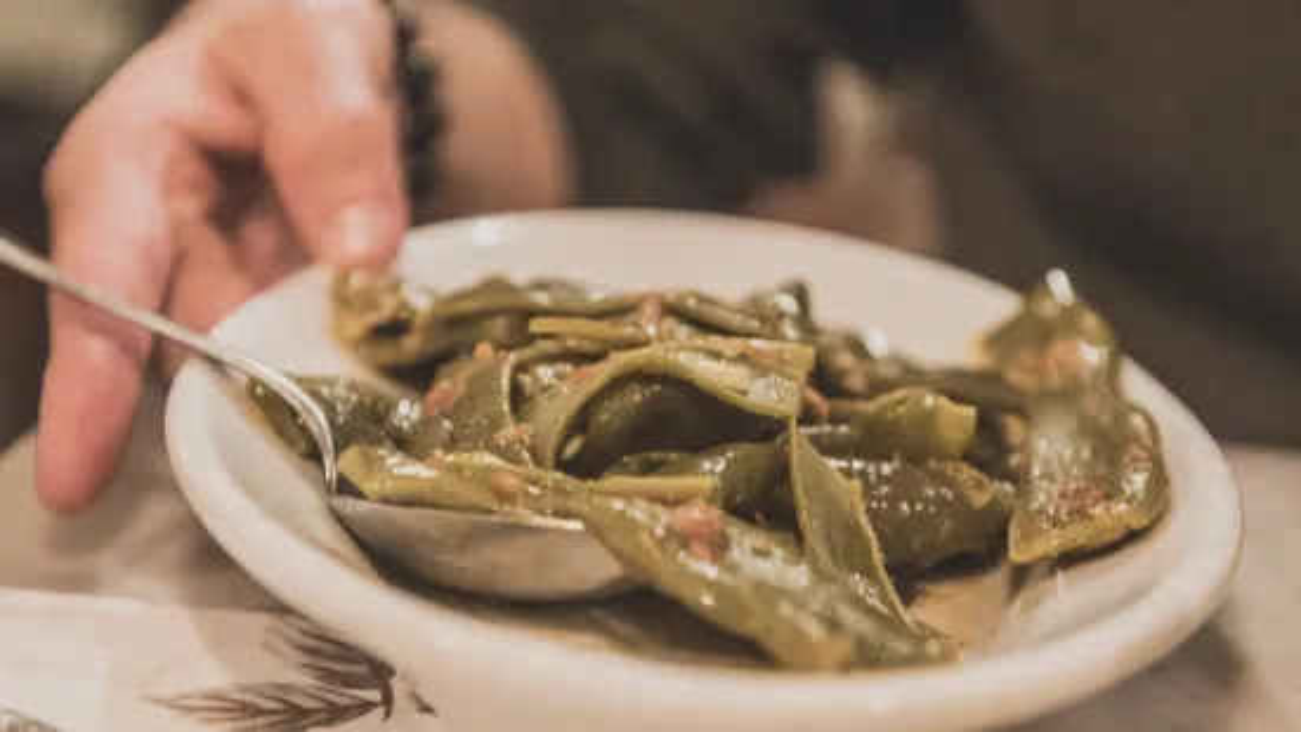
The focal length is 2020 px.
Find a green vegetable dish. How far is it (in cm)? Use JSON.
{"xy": [749, 442], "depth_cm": 36.9}
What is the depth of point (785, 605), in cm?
32.3
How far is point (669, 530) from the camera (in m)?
0.33
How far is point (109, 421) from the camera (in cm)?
40.8
